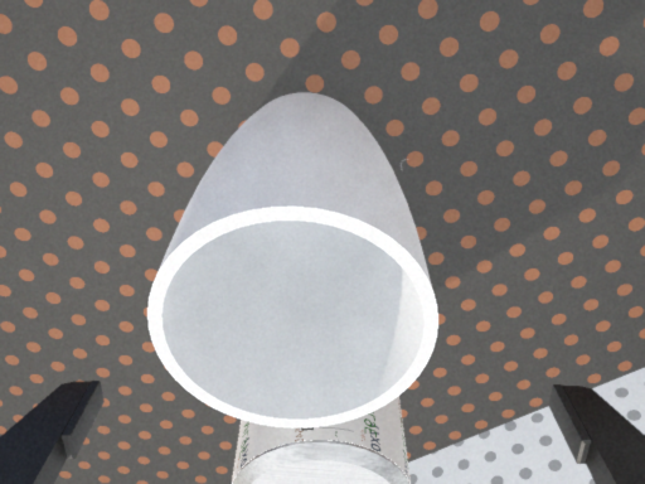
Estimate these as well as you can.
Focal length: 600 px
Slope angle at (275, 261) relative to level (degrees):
83
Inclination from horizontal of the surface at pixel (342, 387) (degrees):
90
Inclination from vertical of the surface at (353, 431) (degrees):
0
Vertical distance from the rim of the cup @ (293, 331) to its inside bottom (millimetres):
117
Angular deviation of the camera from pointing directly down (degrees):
33
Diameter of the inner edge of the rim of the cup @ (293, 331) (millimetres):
75
